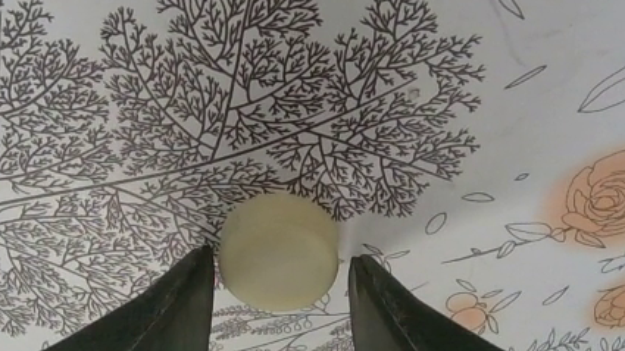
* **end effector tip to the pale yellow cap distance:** 0.5 inches
